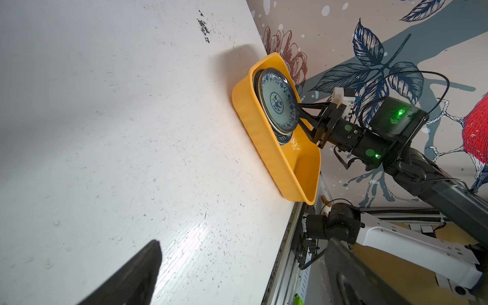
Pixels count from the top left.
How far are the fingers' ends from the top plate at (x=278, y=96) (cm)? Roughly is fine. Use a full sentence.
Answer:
Measured from the fingertips, the top plate at (x=278, y=96) is 40 cm away.
